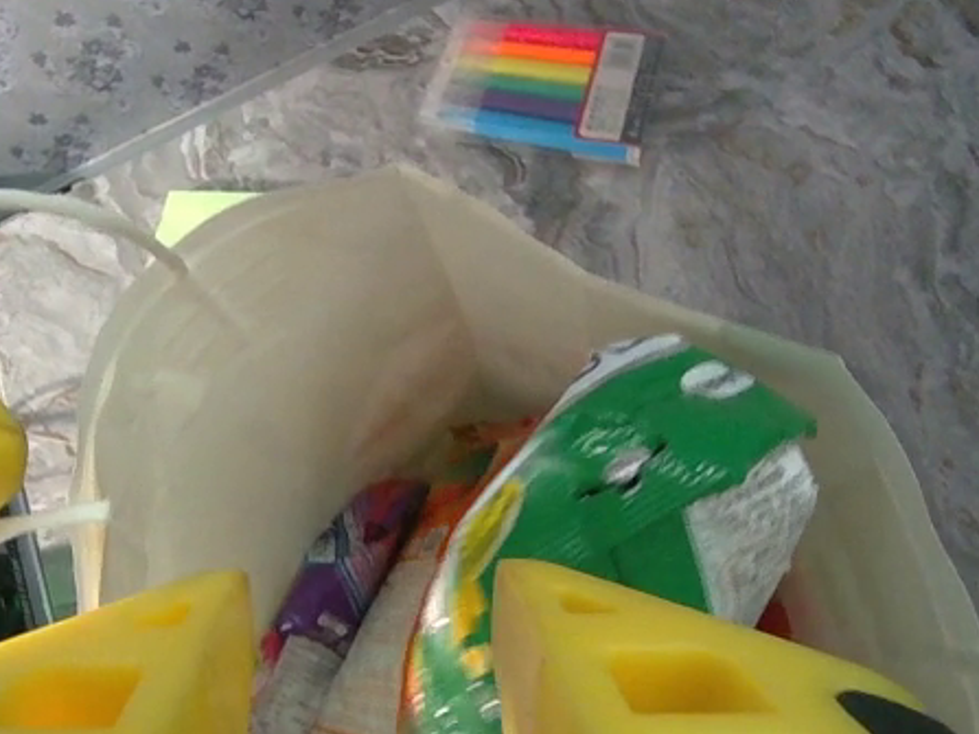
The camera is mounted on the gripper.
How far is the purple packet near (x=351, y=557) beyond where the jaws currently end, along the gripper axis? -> ~0.175 m
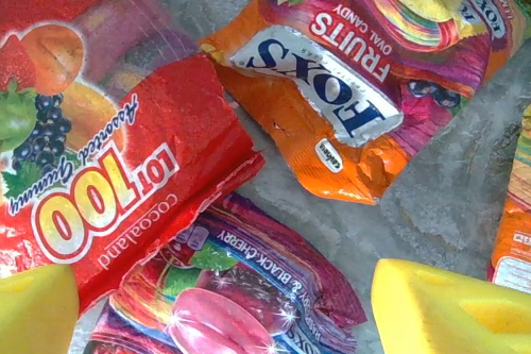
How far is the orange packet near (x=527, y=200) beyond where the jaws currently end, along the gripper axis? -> ~0.092 m
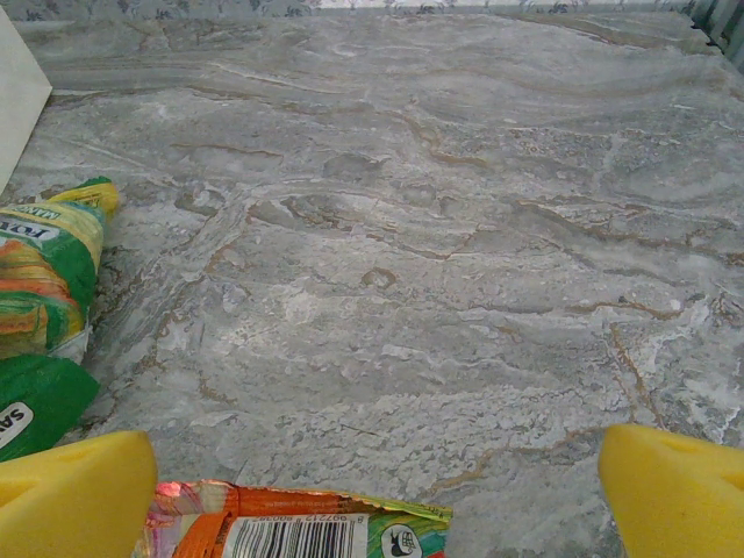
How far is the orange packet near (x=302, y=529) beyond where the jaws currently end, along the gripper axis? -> ~0.009 m
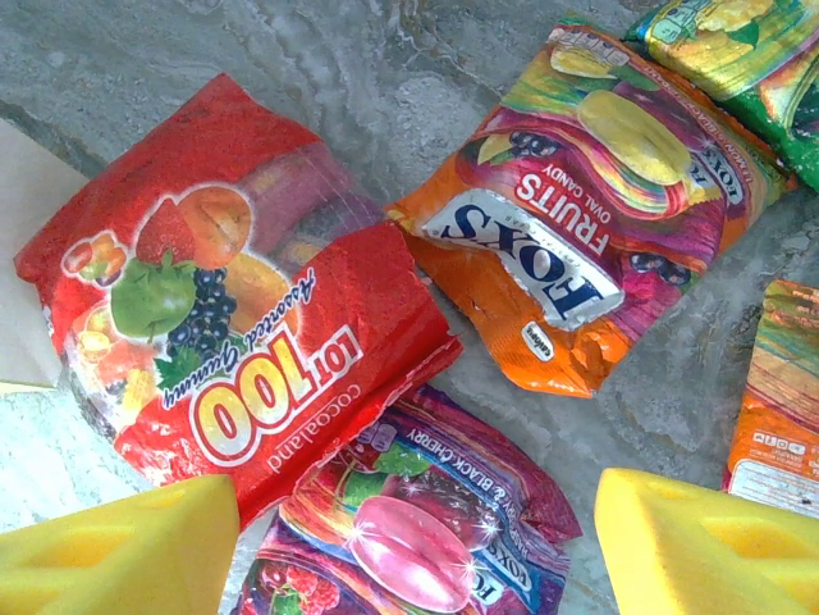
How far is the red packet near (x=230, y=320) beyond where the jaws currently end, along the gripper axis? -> ~0.103 m
